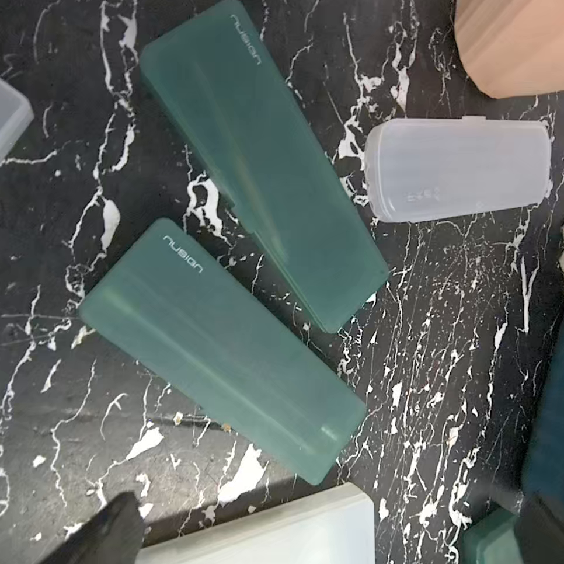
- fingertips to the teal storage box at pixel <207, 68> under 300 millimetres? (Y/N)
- Y
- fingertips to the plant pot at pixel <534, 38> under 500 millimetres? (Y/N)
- Y
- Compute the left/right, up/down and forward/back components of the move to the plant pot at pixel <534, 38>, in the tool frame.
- 145 millimetres right, 113 millimetres up, 264 millimetres forward
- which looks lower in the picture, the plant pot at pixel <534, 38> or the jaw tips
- the jaw tips
